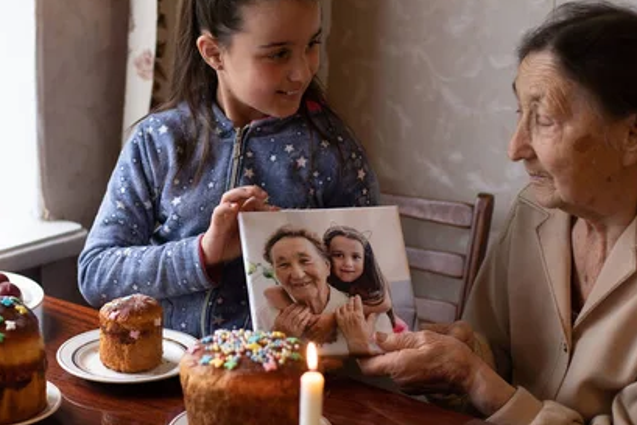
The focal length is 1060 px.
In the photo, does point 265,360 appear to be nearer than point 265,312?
Yes

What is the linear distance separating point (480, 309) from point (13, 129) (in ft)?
3.81

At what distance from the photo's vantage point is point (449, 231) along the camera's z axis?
2.91m

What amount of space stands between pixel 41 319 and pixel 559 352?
2.96ft

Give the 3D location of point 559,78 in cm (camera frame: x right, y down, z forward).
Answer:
(38, -21, 168)

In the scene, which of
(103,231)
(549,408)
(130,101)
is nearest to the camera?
(549,408)

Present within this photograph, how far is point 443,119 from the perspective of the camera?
287 cm

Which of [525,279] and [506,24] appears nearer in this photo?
[525,279]

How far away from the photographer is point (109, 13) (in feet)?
8.17

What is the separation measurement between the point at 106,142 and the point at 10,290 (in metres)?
0.80

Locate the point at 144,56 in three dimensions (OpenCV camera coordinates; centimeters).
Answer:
(-40, -36, 241)

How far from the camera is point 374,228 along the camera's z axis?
1.75m

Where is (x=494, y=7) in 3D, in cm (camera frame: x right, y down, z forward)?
(45, -53, 274)

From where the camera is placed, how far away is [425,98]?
289cm

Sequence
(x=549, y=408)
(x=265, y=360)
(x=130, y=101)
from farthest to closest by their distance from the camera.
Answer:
(x=130, y=101) → (x=549, y=408) → (x=265, y=360)

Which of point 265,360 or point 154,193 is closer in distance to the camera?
point 265,360

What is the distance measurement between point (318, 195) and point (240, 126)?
0.66 ft

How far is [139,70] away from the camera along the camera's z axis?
7.95 feet

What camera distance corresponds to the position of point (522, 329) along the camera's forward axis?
1875 mm

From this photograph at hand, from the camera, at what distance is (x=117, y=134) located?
8.43 feet

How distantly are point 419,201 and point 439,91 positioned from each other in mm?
512

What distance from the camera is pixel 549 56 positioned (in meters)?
1.71

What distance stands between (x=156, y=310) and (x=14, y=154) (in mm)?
989
